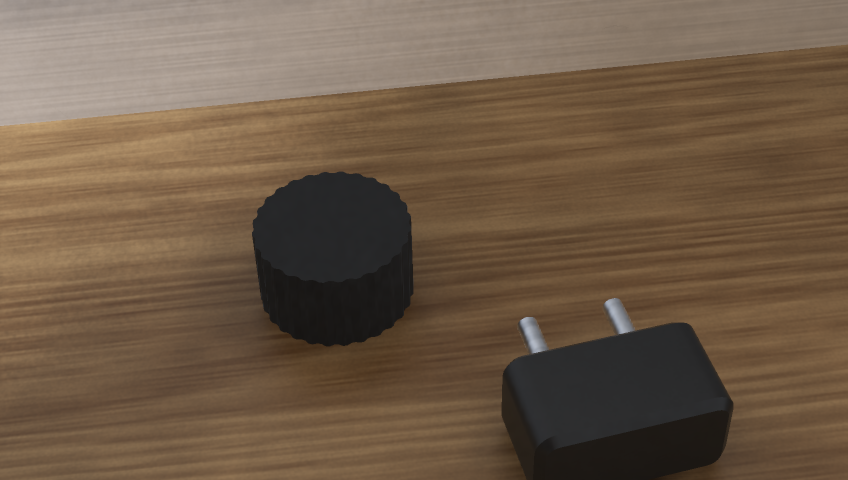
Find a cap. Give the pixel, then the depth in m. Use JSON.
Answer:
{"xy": [334, 258], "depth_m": 0.311}

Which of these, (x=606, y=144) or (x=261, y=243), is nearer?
(x=261, y=243)

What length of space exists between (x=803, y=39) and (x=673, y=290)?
0.542ft

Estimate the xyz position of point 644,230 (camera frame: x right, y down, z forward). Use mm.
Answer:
(52, -2, 344)

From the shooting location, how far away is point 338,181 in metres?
0.328

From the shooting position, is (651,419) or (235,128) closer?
(651,419)

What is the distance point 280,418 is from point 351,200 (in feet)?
0.167

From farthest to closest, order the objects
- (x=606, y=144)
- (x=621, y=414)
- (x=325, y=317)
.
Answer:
1. (x=606, y=144)
2. (x=325, y=317)
3. (x=621, y=414)

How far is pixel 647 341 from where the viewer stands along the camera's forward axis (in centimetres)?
29.1

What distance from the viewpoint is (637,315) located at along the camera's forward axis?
0.325 m

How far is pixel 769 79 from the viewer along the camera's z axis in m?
0.382

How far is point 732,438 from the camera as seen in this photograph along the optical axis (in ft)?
0.985

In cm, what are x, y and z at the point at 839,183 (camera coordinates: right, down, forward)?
(10.0, -1.4, 35.4)

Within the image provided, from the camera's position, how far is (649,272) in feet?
1.095

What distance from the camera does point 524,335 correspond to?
305 mm

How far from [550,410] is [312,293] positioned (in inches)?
2.36

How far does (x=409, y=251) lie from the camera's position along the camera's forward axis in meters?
0.320
